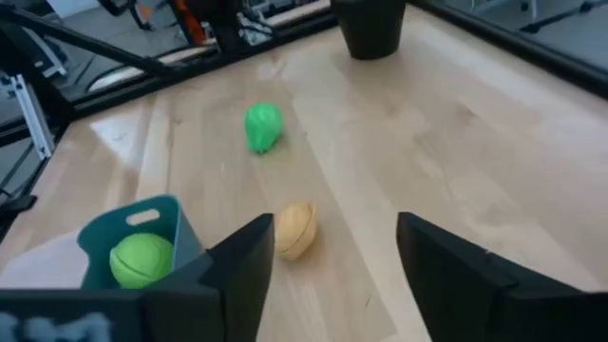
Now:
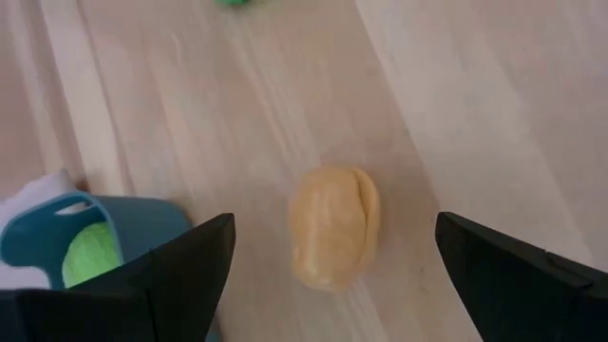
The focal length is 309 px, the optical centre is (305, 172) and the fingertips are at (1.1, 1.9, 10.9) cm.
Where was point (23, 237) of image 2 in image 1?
[94, 232]
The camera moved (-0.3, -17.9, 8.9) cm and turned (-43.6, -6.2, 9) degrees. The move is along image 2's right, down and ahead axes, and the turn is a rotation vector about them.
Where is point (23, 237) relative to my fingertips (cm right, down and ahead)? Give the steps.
Same point in image 1: (94, 232)
Lens distortion: small
With the camera's turn undone = (94, 232) rotated by (43.6, 6.2, -9) degrees = (113, 15)
Shift in y = 15 - 237 = -222 px
Pixels from centre = 15 - 172 = -157 px
Depth = (focal length × move down - pixels from centre × move ahead) / shift = (309 × (-17.9) - (-157) × 8.9) / (-222) = (-5531.1 - (-1397.3)) / (-222) = -4133.8 / (-222) = 18.6 cm
Right of the camera ≈ -17.2 cm
Down from the camera ≈ 4.0 cm
Offset = (right, down, depth) - fingertips = (-17.2, 4.0, 18.6) - (1.1, 1.9, 10.9) = (-18.3, 2.1, 7.7) cm
Between the fingers? no
